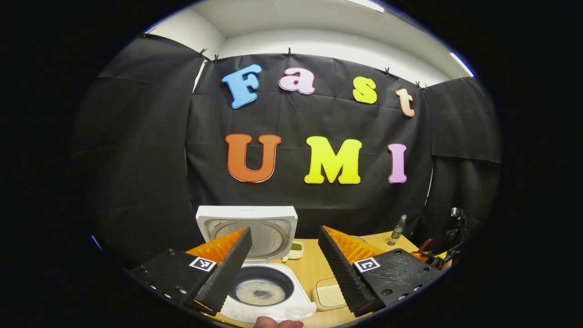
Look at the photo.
The spot at (x=288, y=241) is at a depth of 13.7 inches.
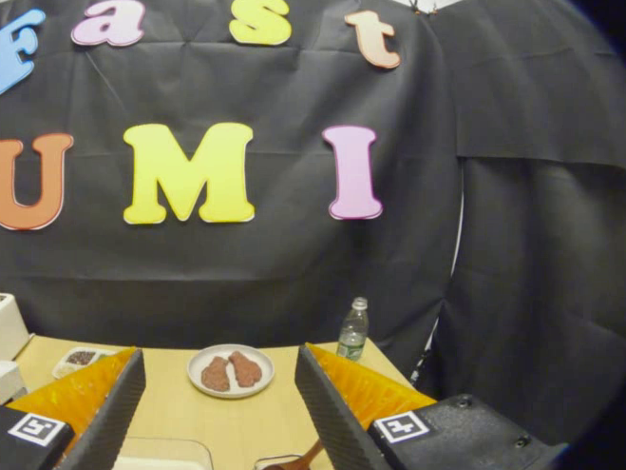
The wooden tabletop at pixel (x=214, y=427) is at a depth of 17.9 inches.
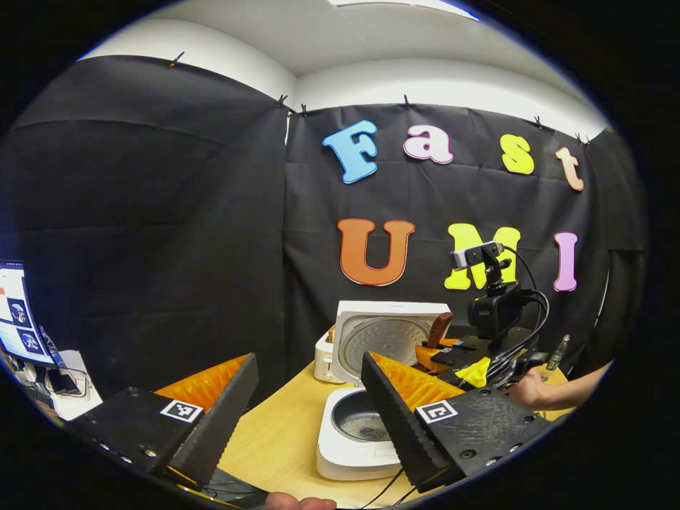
The open rice cooker at pixel (x=358, y=425) is at a depth of 15.2 inches.
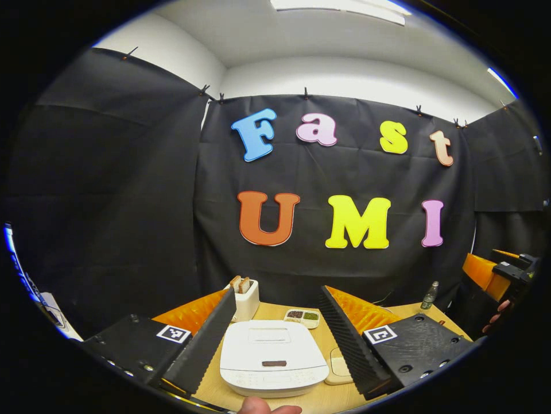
The small divided dish at pixel (x=302, y=316) is at a depth of 23.9 inches.
